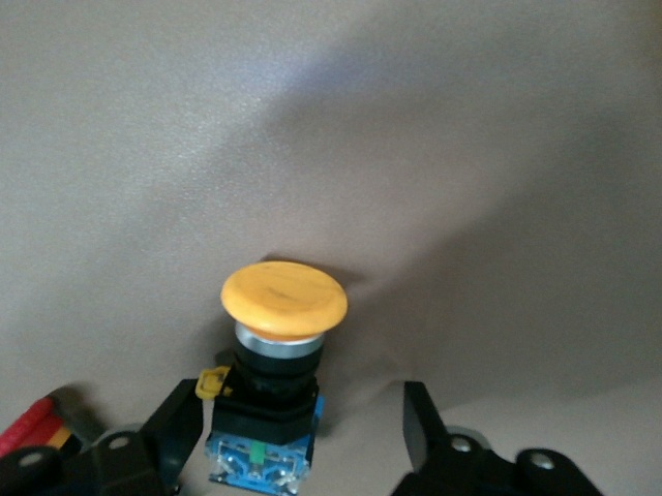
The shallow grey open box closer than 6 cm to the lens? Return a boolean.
I can't answer that: there isn't a shallow grey open box in the photo.
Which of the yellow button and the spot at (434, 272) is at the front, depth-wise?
the yellow button
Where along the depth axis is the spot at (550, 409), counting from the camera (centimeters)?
15.1 cm
